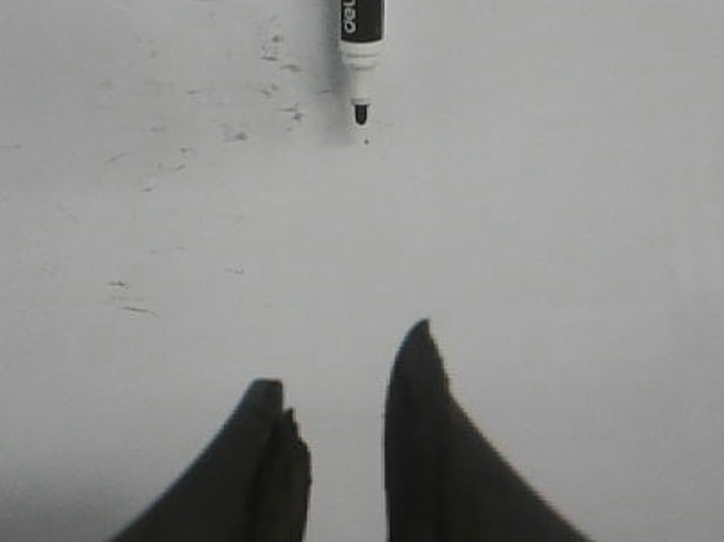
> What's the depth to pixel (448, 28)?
31.1 cm from the camera.
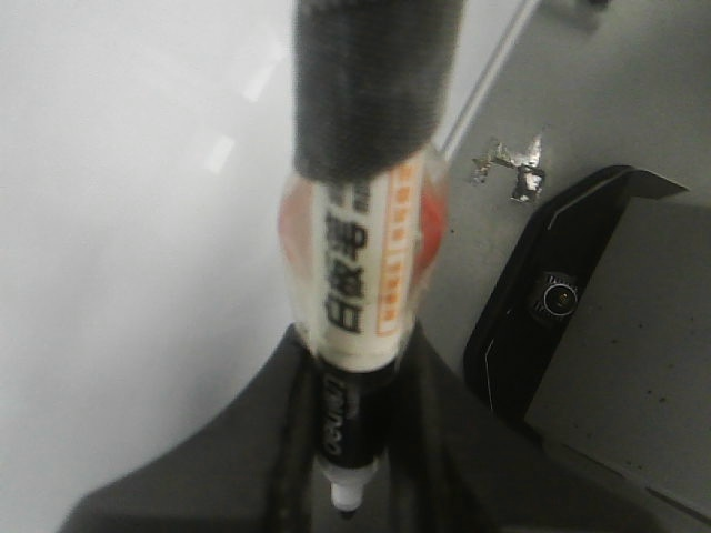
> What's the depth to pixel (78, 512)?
5.8 cm from the camera.
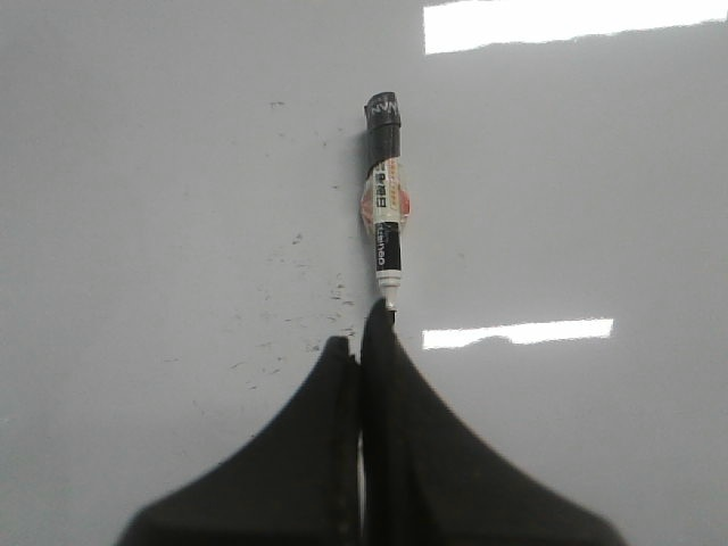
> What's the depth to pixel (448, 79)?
36.6 cm from the camera.
